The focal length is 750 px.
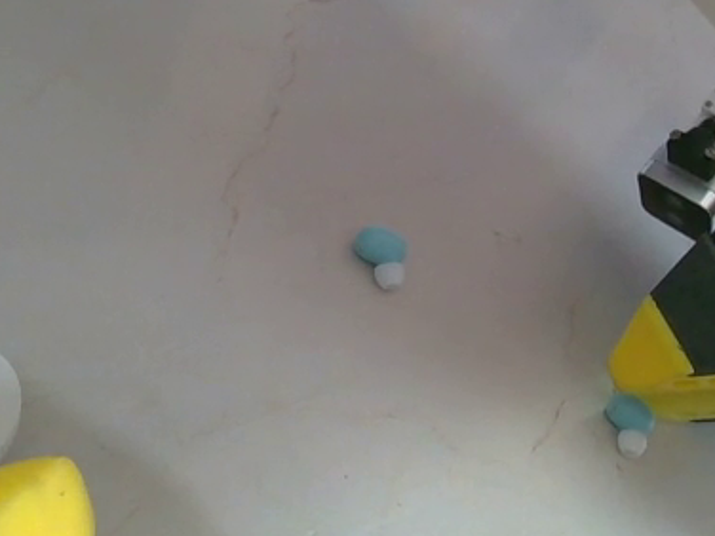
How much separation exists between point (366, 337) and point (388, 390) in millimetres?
22

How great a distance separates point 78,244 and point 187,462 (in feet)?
0.271

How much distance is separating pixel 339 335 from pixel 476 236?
0.320 ft

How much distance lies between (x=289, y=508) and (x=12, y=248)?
0.121 m

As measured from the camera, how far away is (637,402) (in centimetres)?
31.9

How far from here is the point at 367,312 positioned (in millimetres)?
299

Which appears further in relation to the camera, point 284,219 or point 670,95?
point 670,95

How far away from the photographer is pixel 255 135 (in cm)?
32.5

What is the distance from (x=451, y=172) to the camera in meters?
0.369

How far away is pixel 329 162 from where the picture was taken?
336 mm

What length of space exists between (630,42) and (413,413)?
40.1cm

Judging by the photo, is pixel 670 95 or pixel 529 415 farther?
pixel 670 95

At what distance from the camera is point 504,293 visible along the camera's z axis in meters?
0.337

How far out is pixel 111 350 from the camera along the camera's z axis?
0.248m

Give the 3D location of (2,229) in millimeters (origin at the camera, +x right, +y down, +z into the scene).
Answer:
(-113, -13, 254)

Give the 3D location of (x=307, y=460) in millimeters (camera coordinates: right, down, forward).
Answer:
(-16, 63, 255)

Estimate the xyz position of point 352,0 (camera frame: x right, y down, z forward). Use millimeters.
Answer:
(-3, -150, 413)

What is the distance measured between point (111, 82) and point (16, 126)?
44 mm

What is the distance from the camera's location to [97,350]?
0.806ft

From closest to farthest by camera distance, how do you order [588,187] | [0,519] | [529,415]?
[0,519]
[529,415]
[588,187]

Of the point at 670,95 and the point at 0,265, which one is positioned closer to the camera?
the point at 0,265

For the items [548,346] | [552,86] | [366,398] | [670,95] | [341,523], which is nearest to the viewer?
[341,523]

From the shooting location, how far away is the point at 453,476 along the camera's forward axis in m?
0.275
